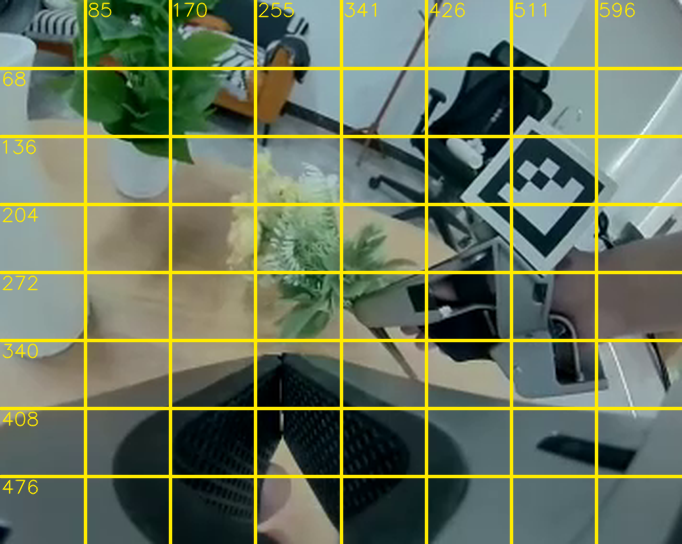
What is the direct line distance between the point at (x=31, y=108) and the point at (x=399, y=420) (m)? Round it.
1.76 m
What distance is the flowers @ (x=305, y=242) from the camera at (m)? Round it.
0.24 m
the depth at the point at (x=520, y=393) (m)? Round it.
0.18 m
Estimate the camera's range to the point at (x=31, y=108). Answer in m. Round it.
0.73 m
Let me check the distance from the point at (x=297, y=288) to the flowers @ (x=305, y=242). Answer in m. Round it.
0.04 m
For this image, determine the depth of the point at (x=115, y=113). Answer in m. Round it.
0.20 m
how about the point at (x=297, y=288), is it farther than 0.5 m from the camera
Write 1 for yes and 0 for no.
0
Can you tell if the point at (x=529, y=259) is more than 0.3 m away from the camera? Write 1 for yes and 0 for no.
0
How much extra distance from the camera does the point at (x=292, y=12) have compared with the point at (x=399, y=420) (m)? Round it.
1.20 m
